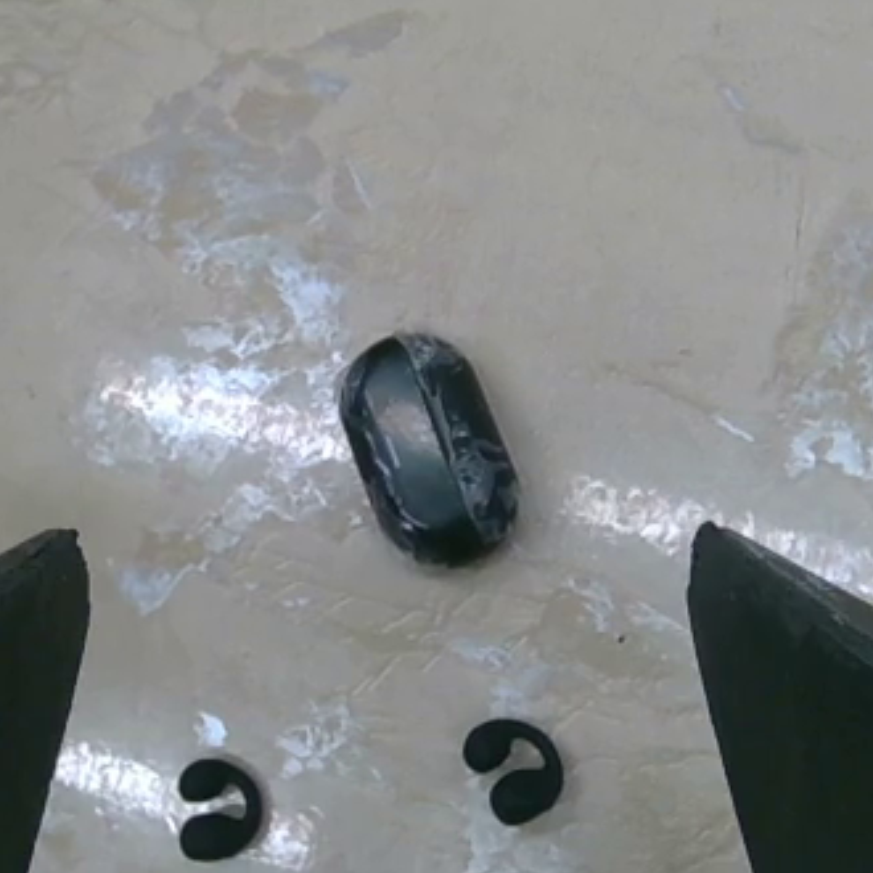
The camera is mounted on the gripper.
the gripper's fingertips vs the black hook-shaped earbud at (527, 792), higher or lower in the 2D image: higher
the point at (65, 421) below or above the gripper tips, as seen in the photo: above
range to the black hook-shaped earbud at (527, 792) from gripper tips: 5.5 inches
